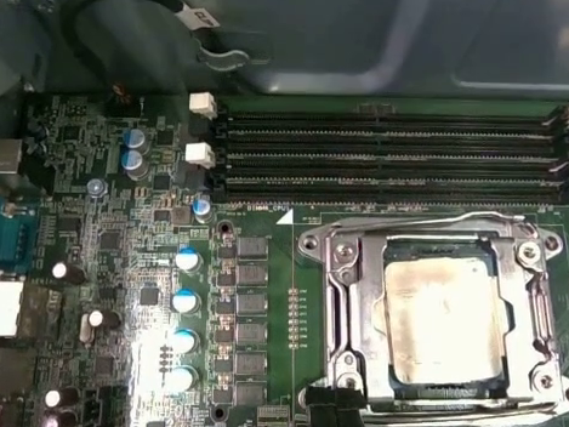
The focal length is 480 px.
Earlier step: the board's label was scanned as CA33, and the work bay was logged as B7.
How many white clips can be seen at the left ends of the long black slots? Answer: Two white clips.
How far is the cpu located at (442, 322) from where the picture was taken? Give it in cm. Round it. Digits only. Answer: 17
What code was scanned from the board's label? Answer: The board's label was scanned as CA33.
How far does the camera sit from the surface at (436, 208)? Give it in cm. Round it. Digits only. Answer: 19
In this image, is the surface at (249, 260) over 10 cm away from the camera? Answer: yes
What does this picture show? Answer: It shows a green computer motherboard with a processor in a metal-framed socket on the right, long black slots along the top, and blue-and-silver capacitors on the left.
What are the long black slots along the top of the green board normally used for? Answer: They are used to hold a computer's memory modules.
